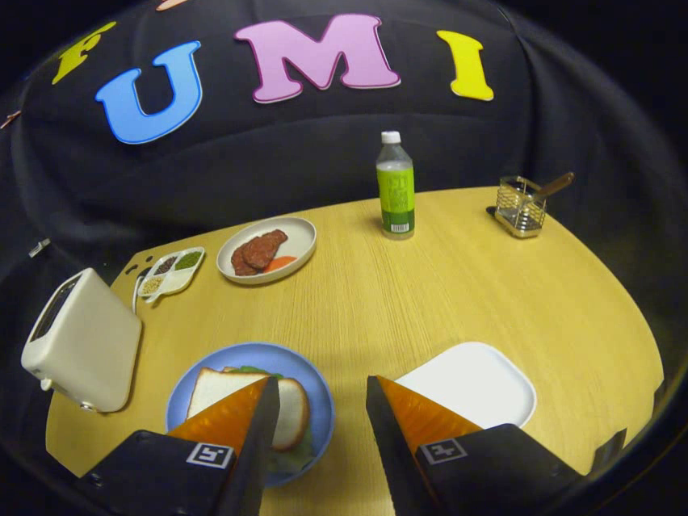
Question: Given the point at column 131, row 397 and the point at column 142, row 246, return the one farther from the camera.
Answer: point at column 142, row 246

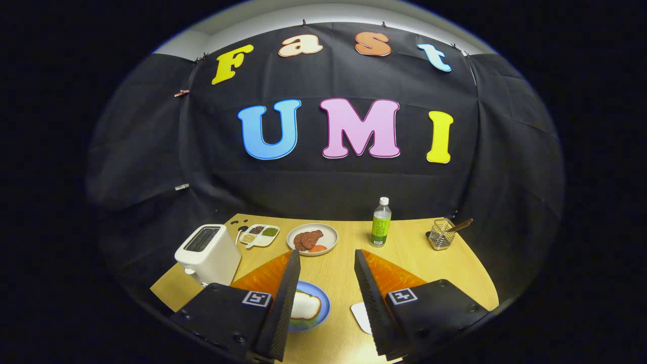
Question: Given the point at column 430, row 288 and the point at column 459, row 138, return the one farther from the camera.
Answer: point at column 459, row 138

